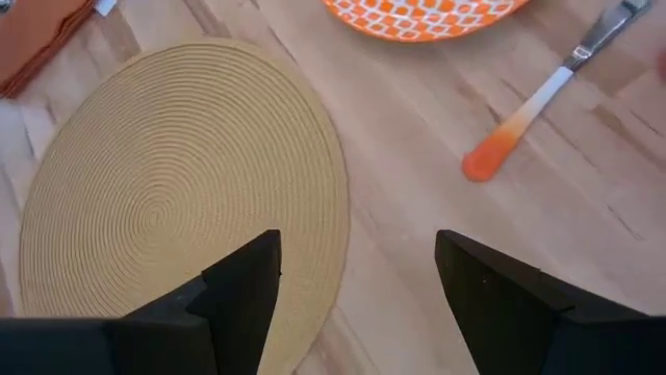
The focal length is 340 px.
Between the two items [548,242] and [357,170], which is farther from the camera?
[357,170]

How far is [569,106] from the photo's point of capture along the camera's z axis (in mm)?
232

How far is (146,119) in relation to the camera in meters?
0.346

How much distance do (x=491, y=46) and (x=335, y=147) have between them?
0.142m

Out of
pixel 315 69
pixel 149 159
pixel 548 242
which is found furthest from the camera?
pixel 149 159

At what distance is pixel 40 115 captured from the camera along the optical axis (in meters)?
0.404

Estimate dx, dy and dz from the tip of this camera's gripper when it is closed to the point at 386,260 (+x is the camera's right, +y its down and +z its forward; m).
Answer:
(0.030, 0.035, 0.139)

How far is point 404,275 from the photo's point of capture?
243 millimetres

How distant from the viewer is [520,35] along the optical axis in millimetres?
251

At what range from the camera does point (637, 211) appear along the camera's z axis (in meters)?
0.209

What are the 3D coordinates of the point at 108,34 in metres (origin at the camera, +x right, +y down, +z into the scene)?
(-0.264, -0.182, 0.396)

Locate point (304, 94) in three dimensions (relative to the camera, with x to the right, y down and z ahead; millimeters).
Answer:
(-23, -83, 296)

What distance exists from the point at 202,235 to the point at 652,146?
0.338m

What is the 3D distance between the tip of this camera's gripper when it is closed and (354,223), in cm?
15.3

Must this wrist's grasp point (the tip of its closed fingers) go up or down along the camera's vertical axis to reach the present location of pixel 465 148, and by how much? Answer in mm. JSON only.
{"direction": "up", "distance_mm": 48}

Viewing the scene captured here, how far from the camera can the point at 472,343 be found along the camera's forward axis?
8.6 cm

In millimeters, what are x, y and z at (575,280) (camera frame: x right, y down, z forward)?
(155, 58, 211)

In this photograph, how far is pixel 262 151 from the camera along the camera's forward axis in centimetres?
29.7

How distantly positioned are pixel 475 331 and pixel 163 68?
38.0cm

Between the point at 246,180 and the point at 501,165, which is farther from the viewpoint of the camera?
the point at 246,180

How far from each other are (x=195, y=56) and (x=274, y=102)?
11.2cm

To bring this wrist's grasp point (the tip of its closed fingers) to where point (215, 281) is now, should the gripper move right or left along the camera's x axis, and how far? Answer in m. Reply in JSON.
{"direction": "left", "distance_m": 0.034}

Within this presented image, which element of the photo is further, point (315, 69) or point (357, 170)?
point (315, 69)

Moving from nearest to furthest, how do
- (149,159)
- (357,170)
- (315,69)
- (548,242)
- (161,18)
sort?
(548,242) < (357,170) < (315,69) < (149,159) < (161,18)

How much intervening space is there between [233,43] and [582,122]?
0.997 ft

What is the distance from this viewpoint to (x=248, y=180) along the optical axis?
0.296 metres

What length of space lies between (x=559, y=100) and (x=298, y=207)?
20.7cm
